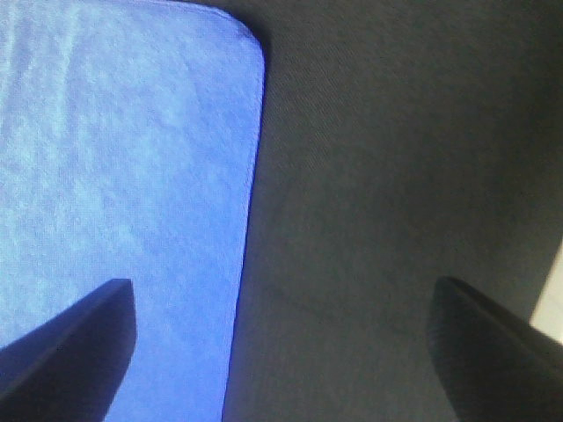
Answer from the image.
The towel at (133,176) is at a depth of 0.316 metres.
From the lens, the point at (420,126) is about 0.273 metres away.
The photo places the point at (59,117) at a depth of 0.321 metres.
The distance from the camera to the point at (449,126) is 0.270 metres.
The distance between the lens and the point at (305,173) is 0.291 metres.
